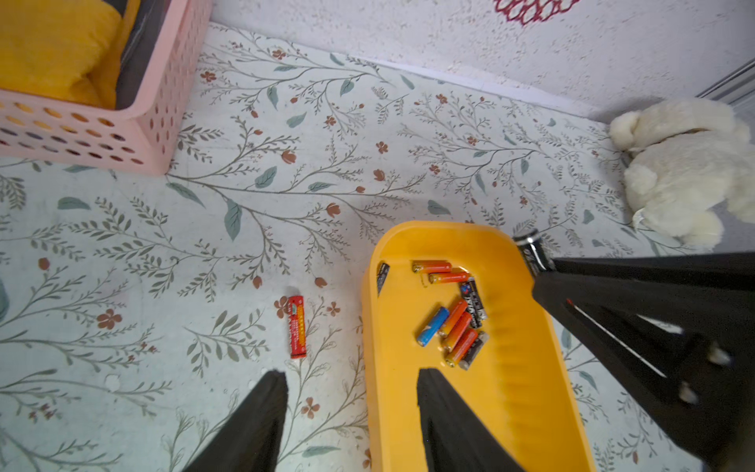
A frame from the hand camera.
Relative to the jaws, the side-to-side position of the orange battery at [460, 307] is 10.3 cm right.
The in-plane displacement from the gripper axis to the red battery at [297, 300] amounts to 5.4 cm left and 6.4 cm down.
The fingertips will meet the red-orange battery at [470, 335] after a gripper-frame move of 11.0 cm right, 11.5 cm down and 12.9 cm forward.
